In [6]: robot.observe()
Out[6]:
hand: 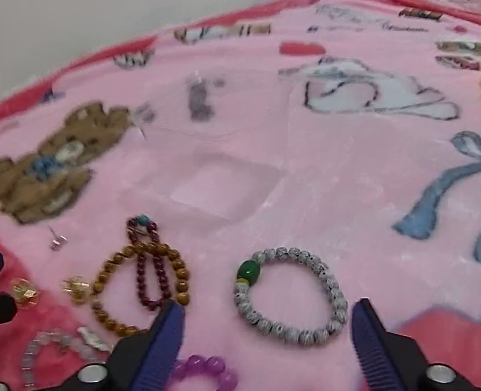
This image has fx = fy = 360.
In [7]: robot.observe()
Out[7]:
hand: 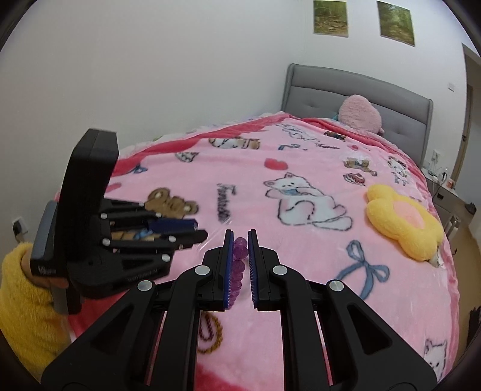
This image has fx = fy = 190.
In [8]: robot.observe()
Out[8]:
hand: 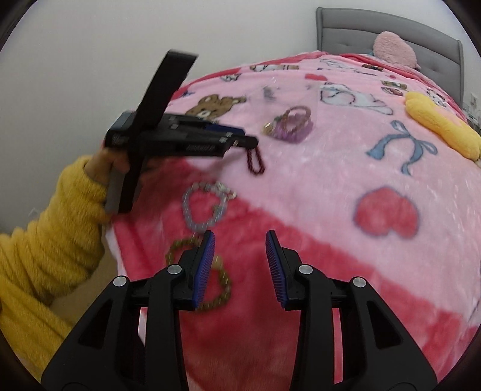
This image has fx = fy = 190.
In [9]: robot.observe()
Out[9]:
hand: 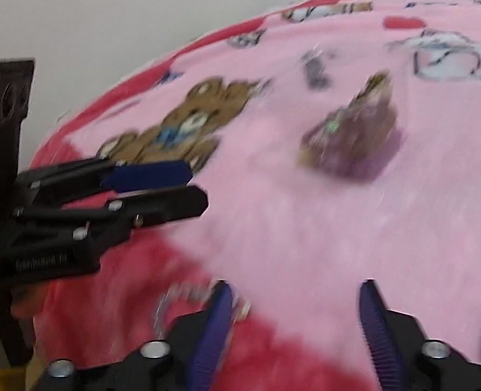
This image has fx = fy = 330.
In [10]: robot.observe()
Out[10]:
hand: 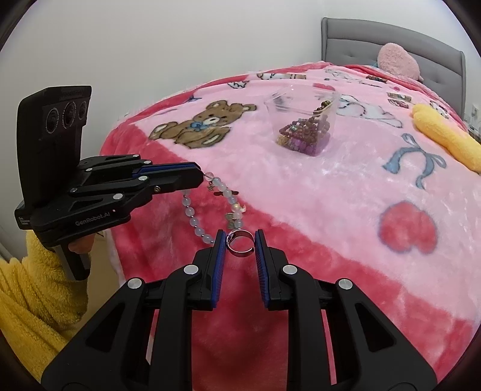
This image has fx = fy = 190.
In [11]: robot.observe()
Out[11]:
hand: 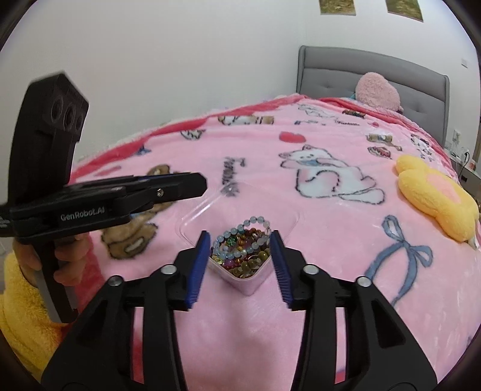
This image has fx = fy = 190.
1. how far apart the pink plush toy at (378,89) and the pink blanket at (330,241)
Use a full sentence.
The actual distance between the pink plush toy at (378,89) and the pink blanket at (330,241) is close to 149.3 centimeters.
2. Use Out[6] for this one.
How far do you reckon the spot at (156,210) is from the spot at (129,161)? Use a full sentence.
Between the spot at (156,210) and the spot at (129,161), the distance is 9.3 centimeters.
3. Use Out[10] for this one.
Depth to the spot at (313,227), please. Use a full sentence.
In camera coordinates, the spot at (313,227) has a depth of 15.3 centimeters.
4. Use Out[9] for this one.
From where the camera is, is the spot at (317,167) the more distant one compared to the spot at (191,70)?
no
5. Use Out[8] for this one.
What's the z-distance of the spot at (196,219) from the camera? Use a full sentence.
Seen from the camera, the spot at (196,219) lies at a depth of 18.2 centimeters.
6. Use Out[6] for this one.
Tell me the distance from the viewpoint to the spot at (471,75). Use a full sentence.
The range from the camera to the spot at (471,75) is 50.2 centimeters.
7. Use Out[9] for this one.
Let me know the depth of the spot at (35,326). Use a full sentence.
The range from the camera to the spot at (35,326) is 23.2 centimeters.
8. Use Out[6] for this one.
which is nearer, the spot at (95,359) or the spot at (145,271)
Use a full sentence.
Comparing the spot at (95,359) with the spot at (145,271), the nearer to the camera is the spot at (95,359).
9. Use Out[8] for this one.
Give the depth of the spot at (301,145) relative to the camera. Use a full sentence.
From the lens, the spot at (301,145) is about 24.0 centimeters away.
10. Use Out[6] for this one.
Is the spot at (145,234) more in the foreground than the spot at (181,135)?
yes
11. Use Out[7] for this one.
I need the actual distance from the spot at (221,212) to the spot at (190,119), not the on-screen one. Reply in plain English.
Straight-line distance, the spot at (221,212) to the spot at (190,119): 84.2 centimeters.
